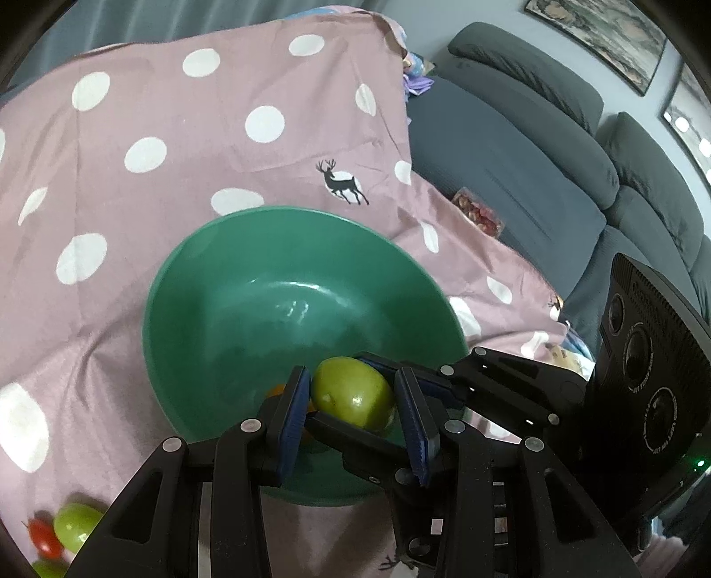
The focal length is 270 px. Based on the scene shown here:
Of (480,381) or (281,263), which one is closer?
(480,381)

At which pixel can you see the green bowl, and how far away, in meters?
[276, 249], 0.215 meters

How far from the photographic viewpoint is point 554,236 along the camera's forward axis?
19.47 inches

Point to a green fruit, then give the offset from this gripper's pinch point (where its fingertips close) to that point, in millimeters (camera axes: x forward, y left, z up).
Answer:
(351, 391), offset (-22, 0, -1)

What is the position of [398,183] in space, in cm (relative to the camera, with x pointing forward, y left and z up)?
(50.2, -9.0, 23.8)

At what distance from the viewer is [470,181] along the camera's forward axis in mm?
513

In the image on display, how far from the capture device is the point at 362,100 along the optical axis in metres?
0.395

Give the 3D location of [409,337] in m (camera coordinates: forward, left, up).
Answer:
(0.231, -0.048, -0.029)

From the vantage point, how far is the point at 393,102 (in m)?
0.438

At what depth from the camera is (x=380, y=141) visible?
0.449 meters

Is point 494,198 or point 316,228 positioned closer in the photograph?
point 316,228

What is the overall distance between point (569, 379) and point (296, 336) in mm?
200

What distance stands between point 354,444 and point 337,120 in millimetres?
481

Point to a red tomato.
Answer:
(45, 534)

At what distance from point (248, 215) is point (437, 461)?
187 millimetres

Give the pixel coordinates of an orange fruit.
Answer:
(276, 390)

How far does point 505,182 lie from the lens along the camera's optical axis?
0.510 metres

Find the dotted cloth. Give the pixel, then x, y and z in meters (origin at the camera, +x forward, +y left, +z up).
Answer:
(178, 111), at (0.279, 0.270, 0.296)

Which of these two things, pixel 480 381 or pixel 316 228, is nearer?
pixel 480 381

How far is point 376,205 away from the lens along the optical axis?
1.462 ft

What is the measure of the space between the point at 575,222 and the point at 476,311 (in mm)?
442

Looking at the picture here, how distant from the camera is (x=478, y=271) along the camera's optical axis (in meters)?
0.483
